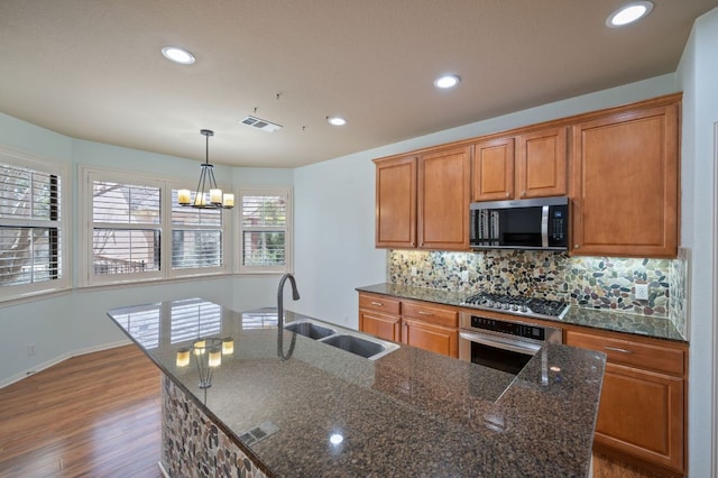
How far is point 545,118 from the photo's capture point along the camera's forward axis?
2873mm

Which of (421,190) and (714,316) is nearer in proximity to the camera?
(714,316)

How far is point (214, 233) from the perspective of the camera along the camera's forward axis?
532cm

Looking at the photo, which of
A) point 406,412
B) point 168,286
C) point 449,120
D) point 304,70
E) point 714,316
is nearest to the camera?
point 406,412

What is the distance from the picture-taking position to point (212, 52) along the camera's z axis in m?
2.06

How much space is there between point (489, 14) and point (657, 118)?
1394mm

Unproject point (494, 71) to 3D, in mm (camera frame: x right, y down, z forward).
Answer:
(955, -1185, 2279)

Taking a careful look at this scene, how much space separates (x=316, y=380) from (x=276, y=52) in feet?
6.44

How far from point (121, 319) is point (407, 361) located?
1769mm

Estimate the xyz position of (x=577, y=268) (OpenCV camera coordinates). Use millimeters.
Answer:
(1822, 248, 2693)

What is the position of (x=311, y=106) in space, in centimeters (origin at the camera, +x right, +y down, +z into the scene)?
(-43, -119, 290)

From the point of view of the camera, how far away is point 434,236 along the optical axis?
3.27 metres

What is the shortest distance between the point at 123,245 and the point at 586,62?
5.38 meters

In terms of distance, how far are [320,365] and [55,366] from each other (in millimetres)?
4207

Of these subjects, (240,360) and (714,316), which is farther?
(714,316)

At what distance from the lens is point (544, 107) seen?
2.88 m

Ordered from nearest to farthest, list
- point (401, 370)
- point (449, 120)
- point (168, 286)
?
point (401, 370), point (449, 120), point (168, 286)

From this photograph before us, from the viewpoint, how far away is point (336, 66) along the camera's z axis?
2232mm

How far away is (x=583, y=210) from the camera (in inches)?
95.0

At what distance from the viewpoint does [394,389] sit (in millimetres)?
1100

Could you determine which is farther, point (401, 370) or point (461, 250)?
point (461, 250)

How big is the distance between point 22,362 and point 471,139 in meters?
5.13

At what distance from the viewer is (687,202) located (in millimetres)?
1930
